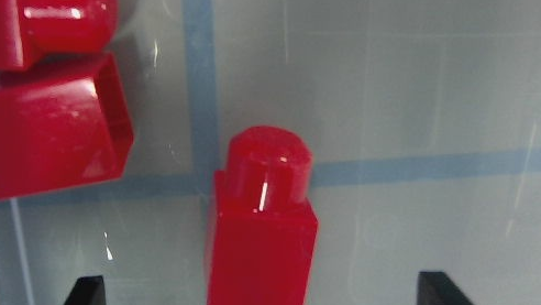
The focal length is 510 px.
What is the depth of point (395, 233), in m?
0.197
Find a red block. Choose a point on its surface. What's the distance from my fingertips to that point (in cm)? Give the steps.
Where the fingertips would meet: at (258, 285), depth ≈ 16.0 cm
Red block: at (261, 242), depth ≈ 15.0 cm
Forward = object depth - fingertip depth = 15.0 - 16.0 = -1.0 cm
Right of the fingertips ≈ 0.0 cm
Down from the fingertips ≈ -1.6 cm
Total distance = sqrt(forward^2 + right^2 + down^2) = sqrt((-1.0)^2 + 0.0^2 + (-1.6)^2) = 1.9 cm
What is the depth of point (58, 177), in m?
0.140
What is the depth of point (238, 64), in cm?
17.2
